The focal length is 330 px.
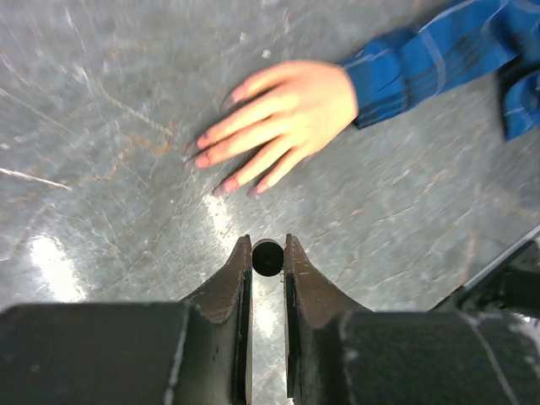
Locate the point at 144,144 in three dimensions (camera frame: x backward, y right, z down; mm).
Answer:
(-273, -108, -49)

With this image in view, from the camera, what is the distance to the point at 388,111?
335mm

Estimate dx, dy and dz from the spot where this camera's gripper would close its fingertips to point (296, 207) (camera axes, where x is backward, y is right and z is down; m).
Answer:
(-0.187, 0.024, -0.014)

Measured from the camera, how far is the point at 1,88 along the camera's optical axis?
23.2 cm

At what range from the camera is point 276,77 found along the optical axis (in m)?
0.301

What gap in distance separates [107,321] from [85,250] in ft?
0.845

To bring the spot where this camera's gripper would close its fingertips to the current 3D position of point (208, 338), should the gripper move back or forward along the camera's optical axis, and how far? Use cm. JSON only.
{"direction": "back", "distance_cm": 10.4}

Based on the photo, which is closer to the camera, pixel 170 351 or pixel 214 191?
pixel 170 351

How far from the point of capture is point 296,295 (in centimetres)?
8.7

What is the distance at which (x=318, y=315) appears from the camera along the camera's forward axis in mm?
69

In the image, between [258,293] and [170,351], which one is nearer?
[170,351]

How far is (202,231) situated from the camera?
0.968 ft

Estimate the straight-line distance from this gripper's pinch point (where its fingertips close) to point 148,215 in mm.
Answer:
163

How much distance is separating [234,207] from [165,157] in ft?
0.248

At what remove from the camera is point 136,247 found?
0.271 metres

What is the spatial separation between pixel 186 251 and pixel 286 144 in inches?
5.09

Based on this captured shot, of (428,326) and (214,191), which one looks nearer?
(428,326)

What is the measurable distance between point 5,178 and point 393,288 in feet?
1.283

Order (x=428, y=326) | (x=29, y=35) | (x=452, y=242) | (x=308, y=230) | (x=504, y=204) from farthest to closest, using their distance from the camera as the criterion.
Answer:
(x=504, y=204)
(x=452, y=242)
(x=308, y=230)
(x=29, y=35)
(x=428, y=326)

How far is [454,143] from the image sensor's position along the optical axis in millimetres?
442

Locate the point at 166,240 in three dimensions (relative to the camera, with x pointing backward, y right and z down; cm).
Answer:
(-28.2, -9.2, 3.2)

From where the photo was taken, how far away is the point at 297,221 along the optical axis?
33.7 centimetres

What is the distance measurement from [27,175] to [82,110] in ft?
0.204

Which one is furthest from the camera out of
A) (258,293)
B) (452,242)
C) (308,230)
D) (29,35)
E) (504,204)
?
(504,204)

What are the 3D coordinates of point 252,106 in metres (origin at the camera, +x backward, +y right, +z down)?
(-0.287, -0.019, -0.084)

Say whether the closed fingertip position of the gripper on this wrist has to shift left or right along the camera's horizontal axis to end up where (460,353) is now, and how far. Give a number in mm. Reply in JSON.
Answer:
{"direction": "right", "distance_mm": 20}

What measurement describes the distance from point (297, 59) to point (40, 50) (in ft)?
0.722
